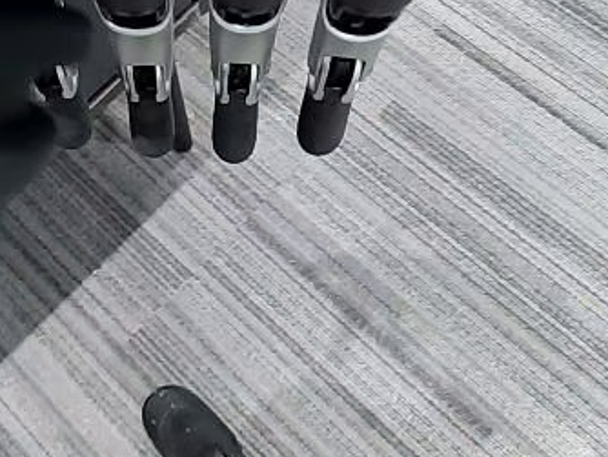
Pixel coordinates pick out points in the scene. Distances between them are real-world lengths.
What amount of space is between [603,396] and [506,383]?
0.290ft

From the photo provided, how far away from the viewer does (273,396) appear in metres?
0.578

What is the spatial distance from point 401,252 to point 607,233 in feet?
0.680

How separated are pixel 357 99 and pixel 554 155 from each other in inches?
8.55

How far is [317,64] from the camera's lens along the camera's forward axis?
0.155m

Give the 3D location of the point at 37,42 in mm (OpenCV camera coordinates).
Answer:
(-30, -21, 61)

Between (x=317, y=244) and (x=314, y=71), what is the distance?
47.9cm

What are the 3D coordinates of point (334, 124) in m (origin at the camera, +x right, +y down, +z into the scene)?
(0.008, -0.031, 0.179)

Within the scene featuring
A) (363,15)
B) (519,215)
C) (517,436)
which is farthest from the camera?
(519,215)

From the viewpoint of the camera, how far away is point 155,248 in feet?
2.034

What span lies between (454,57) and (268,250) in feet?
1.031

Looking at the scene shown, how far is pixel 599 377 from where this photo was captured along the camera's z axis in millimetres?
612

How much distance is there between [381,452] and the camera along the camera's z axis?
571mm

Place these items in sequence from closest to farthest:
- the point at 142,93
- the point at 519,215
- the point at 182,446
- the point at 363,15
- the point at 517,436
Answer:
the point at 363,15, the point at 142,93, the point at 182,446, the point at 517,436, the point at 519,215

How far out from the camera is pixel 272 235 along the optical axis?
24.93 inches

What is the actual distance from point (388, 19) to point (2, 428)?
0.591 m

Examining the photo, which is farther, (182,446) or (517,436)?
(517,436)

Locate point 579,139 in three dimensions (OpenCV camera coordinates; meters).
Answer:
(0.290, -0.094, 0.693)

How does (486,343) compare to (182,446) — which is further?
(486,343)

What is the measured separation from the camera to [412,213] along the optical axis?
25.67 inches

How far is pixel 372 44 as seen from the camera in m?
0.145

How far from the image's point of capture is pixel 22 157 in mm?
62

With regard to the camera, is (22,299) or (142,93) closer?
(142,93)
